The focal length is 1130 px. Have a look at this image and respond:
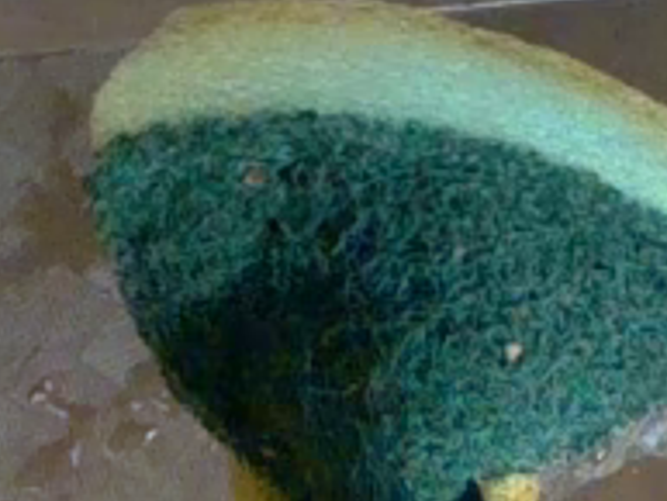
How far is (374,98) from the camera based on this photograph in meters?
0.080

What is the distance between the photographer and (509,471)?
8.5cm

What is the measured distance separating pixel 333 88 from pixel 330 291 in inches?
0.58

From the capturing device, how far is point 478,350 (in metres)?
0.083

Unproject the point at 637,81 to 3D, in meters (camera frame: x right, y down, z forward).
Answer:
(0.063, -0.035, 0.227)

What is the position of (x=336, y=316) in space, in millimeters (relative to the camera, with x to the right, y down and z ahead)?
(0, 5, 83)

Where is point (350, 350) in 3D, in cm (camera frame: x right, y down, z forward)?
(0.1, 0.7, 8.3)

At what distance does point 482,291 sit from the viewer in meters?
0.082

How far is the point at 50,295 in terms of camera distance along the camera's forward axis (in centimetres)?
21.0

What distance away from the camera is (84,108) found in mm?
205

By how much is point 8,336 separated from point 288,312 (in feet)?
0.453

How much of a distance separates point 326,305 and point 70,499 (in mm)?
148

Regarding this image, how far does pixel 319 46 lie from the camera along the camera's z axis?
80mm

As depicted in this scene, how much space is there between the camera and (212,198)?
0.271 ft

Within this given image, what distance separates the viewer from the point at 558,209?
0.081 meters

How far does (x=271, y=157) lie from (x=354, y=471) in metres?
0.024
